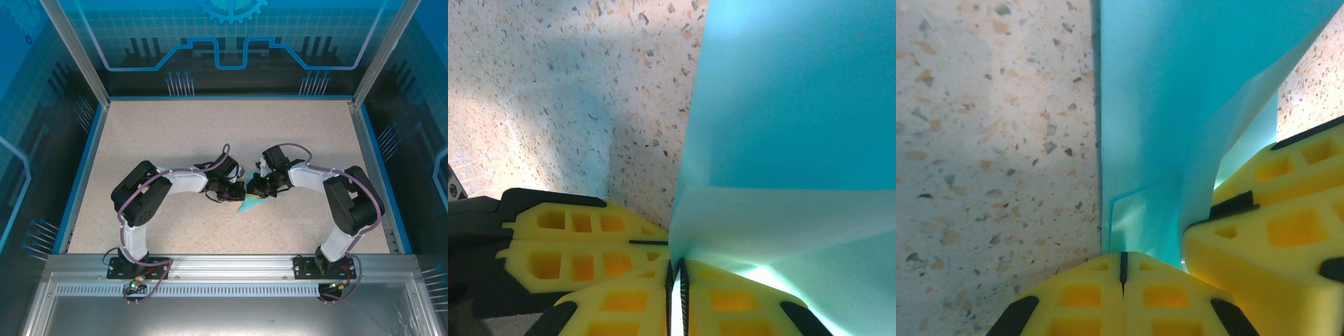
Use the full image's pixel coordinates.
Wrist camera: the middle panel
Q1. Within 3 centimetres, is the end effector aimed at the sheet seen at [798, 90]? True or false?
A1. false

